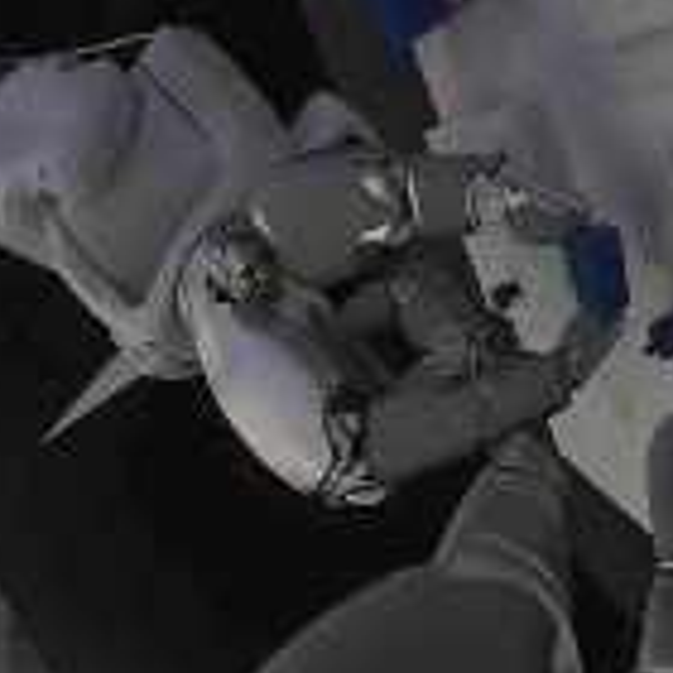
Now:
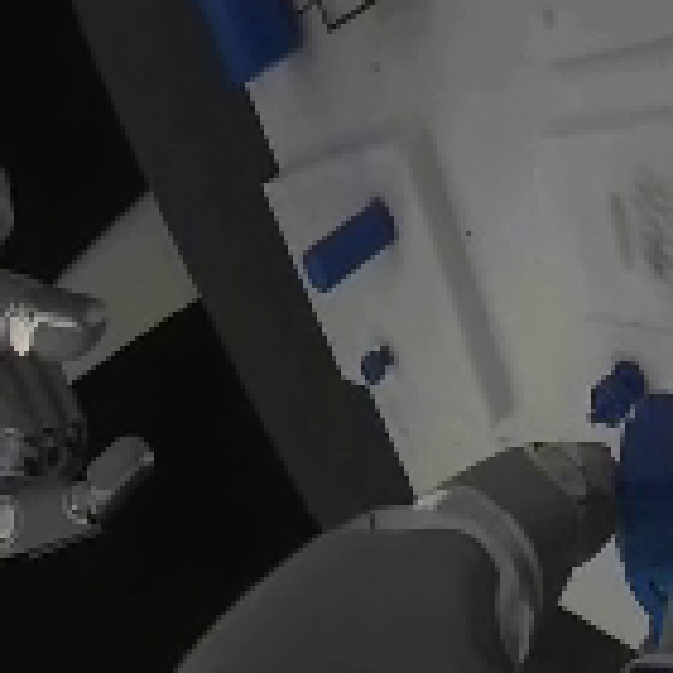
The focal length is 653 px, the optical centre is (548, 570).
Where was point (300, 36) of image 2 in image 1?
[444, 10]
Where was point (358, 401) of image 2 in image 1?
[502, 325]
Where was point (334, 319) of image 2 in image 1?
[479, 253]
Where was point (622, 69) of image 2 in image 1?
[657, 48]
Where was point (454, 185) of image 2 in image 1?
[558, 143]
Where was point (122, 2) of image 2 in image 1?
out of view
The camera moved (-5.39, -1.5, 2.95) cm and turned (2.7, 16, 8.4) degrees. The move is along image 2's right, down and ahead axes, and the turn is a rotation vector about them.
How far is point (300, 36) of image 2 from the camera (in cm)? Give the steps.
In image 1: (444, 10)
Lens distortion: too large to triangulate
Estimated depth ~ 23.2 cm
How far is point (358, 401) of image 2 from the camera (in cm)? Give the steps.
In image 1: (502, 325)
Lens distortion: too large to triangulate
Estimated depth ~ 43.0 cm
